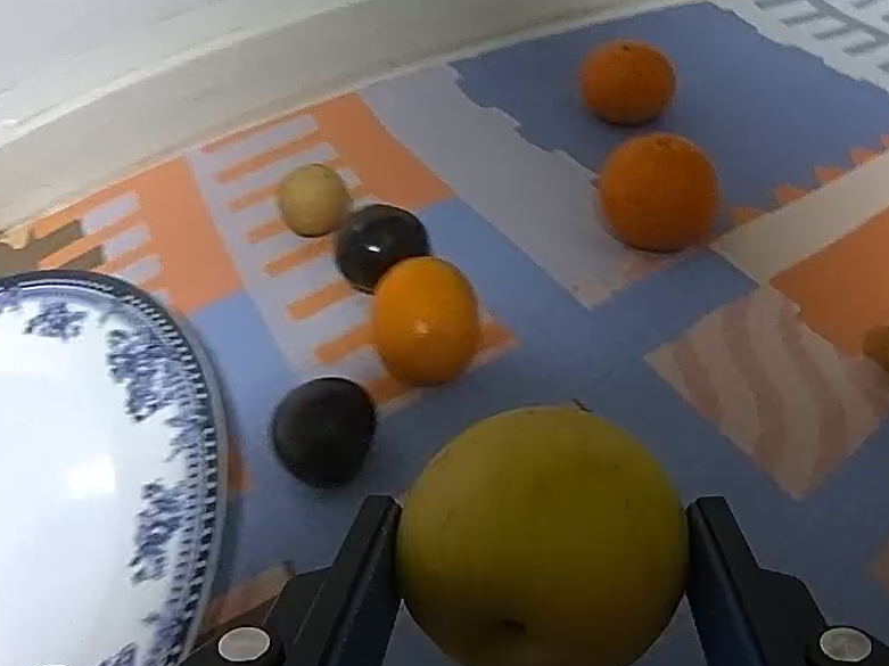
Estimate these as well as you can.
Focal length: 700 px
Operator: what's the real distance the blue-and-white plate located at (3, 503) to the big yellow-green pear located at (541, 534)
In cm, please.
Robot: 17.2 centimeters.
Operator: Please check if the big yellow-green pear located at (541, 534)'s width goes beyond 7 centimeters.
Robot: No.
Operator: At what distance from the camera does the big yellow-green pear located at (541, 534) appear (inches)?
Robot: 3.8 inches.
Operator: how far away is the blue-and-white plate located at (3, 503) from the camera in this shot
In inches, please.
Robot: 6.2 inches.
